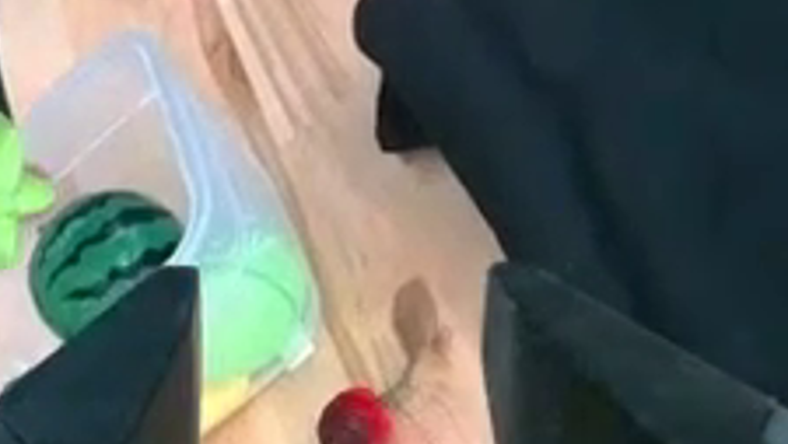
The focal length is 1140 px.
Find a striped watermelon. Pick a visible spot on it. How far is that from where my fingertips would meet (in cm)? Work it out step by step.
Where the fingertips would meet: pixel (360, 310), depth ≈ 10.9 cm
Striped watermelon: pixel (106, 242), depth ≈ 40.3 cm
Ahead = object depth − fingertip depth = 40.3 − 10.9 = 29.4 cm
Right of the fingertips ≈ -6.1 cm
Down from the fingertips ≈ 2.6 cm
Total distance = √(ahead² + right² + down²) = √(29.4² + (-6.1)² + 2.6²) = 30.1 cm
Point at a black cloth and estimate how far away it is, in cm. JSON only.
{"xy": [754, 131], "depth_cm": 30.8}
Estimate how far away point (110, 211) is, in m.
0.411
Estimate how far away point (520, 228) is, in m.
0.339
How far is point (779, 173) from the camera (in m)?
0.299
